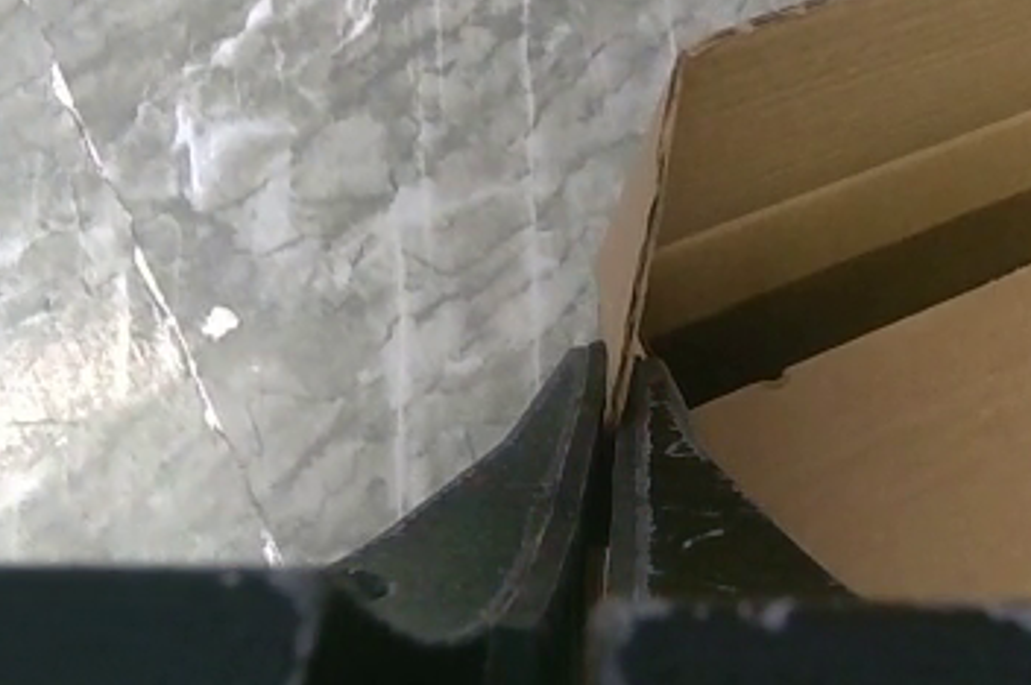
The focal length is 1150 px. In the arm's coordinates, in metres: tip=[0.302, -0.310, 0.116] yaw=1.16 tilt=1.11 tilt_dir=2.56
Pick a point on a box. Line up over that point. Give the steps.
Box: pixel (1000, 364)
Going straight down, the gripper lands at: (491, 413)
Offset right in the picture ≈ 0.057 m
Offset up in the picture ≈ 0.004 m
Picture right, in the arm's axes = (cos(yaw), sin(yaw)) = (cos(1.16), sin(1.16)) = (0.399, 0.917)
Picture up, in the arm's axes = (-sin(yaw), cos(yaw)) = (-0.917, 0.399)
Move = offset right * picture right + offset up * picture up = 0.057 * (0.399, 0.917) + 0.004 * (-0.917, 0.399) = (0.019, 0.054) m
Target = tip + move = (0.302, -0.310) + (0.019, 0.054) = (0.321, -0.256) m
Distance to move = sqrt(0.019^2 + 0.054^2) = 0.057 m
Lined up before moving (within 0.02 m)? 0.057 >= 0.02, so no
